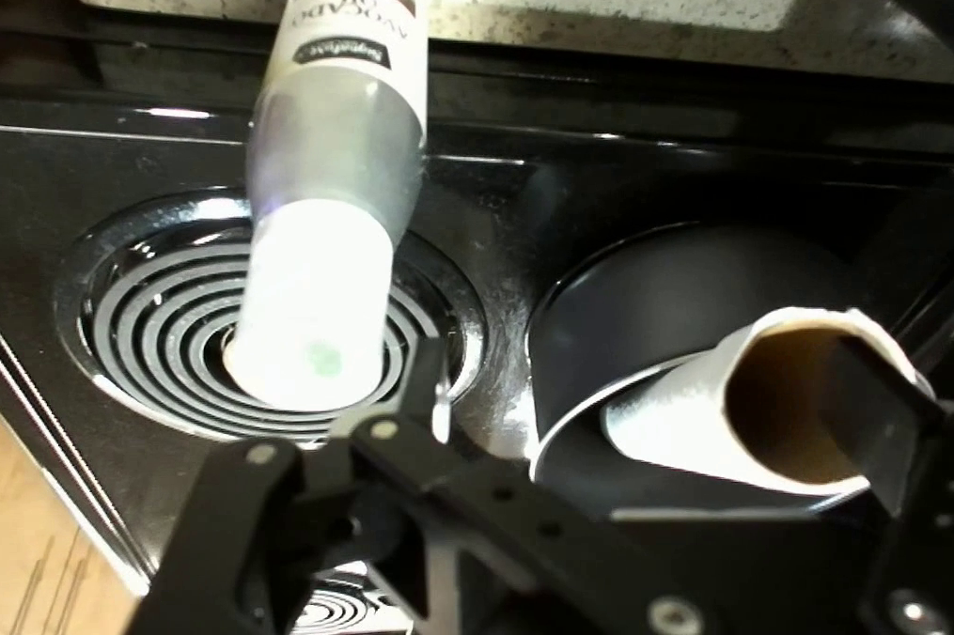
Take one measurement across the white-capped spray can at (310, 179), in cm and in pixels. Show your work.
Actual span ≈ 4.8 cm
Endpoints: (246, 172), (419, 191)
Span in the image = √((419 − 246)² + (191 − 172)²) = 174 px
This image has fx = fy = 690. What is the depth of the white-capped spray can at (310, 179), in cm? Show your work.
Distance = focal length × actual span ÷ span in the image = 690 × 4.8 ÷ 174 = 19.0 cm
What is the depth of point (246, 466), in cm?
10.4
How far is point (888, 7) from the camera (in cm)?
33.0
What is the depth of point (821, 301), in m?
0.31
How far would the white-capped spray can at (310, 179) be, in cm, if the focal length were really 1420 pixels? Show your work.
Distance = focal length × actual span ÷ span in the image = 1420 × 4.8 ÷ 174 = 39.2 cm
